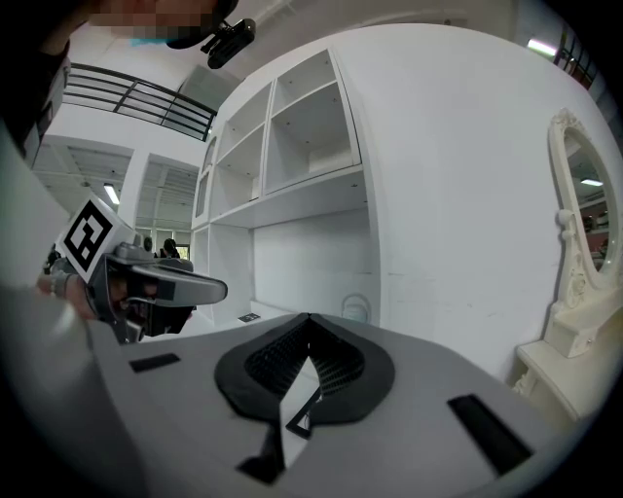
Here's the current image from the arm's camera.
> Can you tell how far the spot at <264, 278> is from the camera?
0.763 m.
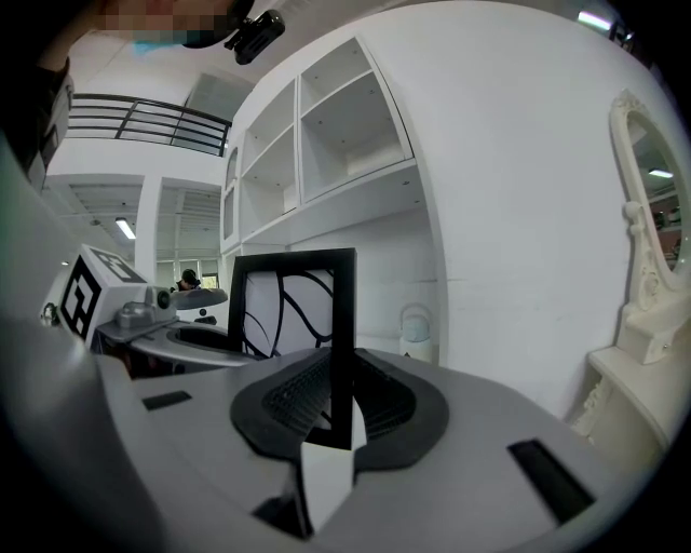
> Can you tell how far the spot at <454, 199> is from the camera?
0.219 m.
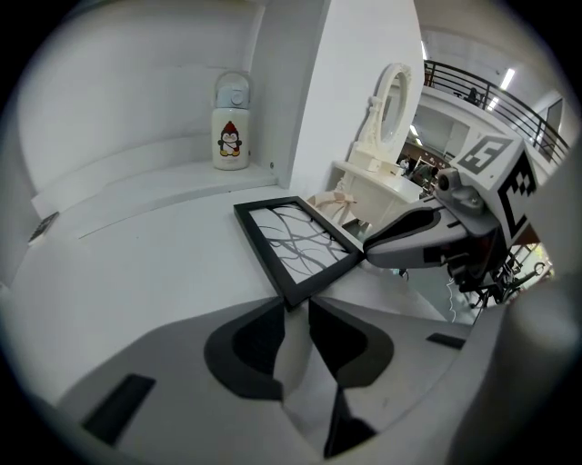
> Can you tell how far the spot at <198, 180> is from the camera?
0.221 m.
